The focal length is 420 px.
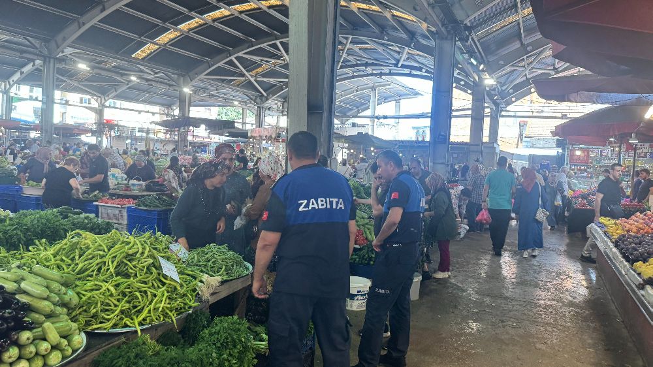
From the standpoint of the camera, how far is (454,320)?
5.07 meters

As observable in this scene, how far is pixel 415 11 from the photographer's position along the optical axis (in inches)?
478

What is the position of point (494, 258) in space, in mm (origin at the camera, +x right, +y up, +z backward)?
(3317, -1488, -8336)

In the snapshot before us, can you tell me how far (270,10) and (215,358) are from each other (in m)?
15.1

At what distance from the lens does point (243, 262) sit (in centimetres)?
373

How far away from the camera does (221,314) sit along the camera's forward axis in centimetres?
368

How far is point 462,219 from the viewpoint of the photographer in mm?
11133

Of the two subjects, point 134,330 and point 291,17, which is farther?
point 291,17

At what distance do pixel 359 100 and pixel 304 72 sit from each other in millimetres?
31979

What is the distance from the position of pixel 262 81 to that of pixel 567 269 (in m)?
21.7

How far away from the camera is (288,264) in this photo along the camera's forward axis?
8.66ft

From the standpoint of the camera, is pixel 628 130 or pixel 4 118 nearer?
pixel 628 130

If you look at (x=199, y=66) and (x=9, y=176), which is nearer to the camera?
(x=9, y=176)

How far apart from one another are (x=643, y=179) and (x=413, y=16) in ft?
24.0

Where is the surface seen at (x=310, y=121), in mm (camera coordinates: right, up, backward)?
(-166, 646, -4375)

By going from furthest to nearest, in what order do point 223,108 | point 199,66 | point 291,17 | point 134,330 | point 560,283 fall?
1. point 223,108
2. point 199,66
3. point 560,283
4. point 291,17
5. point 134,330

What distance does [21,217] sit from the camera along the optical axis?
4.24 m

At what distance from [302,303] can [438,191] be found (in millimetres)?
4221

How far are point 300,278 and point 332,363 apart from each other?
2.01 feet

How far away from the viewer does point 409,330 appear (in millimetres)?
3920

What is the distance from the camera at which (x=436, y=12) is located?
12000 millimetres

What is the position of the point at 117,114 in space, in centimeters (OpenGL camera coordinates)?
(-2127, 703, -4309)

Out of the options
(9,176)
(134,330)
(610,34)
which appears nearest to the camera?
(134,330)
